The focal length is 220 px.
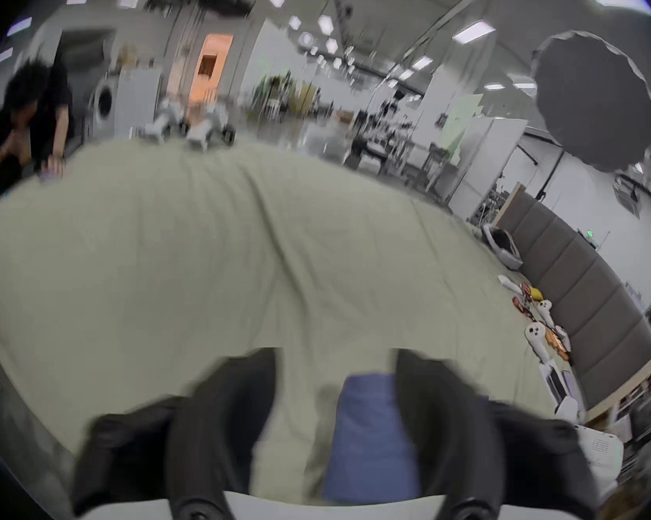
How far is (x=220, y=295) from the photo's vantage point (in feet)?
0.90

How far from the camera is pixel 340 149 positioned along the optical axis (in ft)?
13.38

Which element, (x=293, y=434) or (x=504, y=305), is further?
(x=504, y=305)

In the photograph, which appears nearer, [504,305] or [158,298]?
[158,298]

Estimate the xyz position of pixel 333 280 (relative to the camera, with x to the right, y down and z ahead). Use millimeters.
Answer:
(13, 34, 373)

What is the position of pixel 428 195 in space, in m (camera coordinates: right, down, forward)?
(1.831, -1.157, 3.591)

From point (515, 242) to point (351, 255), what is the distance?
1047 mm

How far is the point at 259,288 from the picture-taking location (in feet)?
1.00

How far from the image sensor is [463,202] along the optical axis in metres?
2.81

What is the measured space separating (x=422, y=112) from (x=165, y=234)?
20.670 ft

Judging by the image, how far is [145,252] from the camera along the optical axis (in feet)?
0.89

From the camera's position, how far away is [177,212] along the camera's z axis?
0.36 meters

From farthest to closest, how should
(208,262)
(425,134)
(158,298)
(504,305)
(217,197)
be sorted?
1. (425,134)
2. (504,305)
3. (217,197)
4. (208,262)
5. (158,298)

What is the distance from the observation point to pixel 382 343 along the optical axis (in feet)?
1.00

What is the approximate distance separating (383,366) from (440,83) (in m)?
6.64

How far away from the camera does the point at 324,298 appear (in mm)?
335

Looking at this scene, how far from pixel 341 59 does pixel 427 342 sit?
7.75 metres

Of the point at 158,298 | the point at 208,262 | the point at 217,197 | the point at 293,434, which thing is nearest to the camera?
the point at 293,434

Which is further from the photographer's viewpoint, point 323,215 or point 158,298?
point 323,215

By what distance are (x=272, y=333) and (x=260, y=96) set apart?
22.179ft

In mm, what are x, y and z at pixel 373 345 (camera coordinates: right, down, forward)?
(67, 121, 296)

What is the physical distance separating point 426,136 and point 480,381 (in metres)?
6.10

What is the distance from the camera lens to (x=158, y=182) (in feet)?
1.37
